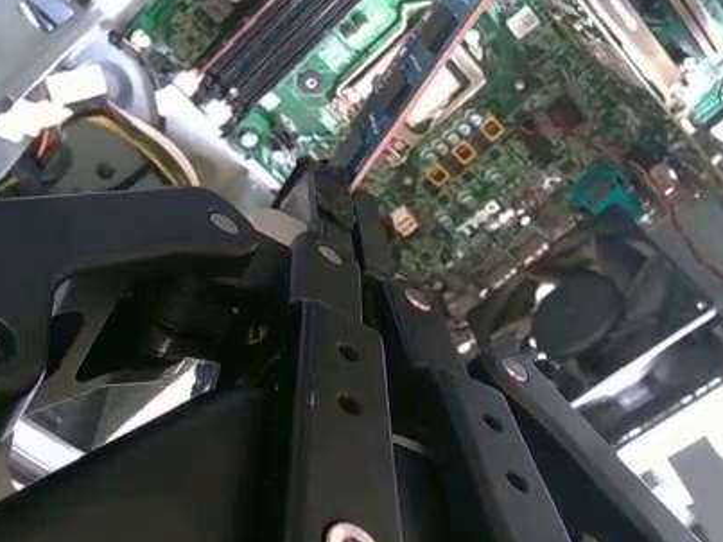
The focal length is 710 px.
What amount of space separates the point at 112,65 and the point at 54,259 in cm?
29.7

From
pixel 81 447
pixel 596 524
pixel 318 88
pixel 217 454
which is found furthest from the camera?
pixel 318 88

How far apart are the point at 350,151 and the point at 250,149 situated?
209mm

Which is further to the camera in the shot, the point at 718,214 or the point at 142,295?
the point at 718,214

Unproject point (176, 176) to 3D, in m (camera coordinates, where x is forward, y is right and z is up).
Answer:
(0.363, -0.097, 0.049)

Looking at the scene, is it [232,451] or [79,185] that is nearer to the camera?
[232,451]

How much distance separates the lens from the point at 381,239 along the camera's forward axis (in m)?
0.142

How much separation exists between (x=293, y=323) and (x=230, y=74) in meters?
0.268

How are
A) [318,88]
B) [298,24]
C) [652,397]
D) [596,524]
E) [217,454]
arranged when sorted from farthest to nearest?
[318,88]
[298,24]
[652,397]
[596,524]
[217,454]

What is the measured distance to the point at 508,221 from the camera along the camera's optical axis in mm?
407

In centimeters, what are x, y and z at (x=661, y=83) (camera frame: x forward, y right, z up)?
(29.8, 12.3, 7.7)

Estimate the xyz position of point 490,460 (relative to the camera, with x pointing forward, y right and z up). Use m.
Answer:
(0.084, 0.015, -0.022)

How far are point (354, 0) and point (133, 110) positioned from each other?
0.126 m

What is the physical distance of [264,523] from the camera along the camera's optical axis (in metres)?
0.068

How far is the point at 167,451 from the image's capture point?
72 millimetres

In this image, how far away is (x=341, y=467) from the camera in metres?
0.073

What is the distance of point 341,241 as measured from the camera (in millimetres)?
129

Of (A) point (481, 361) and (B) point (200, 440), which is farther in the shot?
(A) point (481, 361)

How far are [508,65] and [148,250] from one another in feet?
0.994

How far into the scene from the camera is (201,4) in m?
0.325

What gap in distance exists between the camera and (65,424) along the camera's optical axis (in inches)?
10.61

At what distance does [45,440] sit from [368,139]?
0.583 feet

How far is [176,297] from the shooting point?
0.337ft
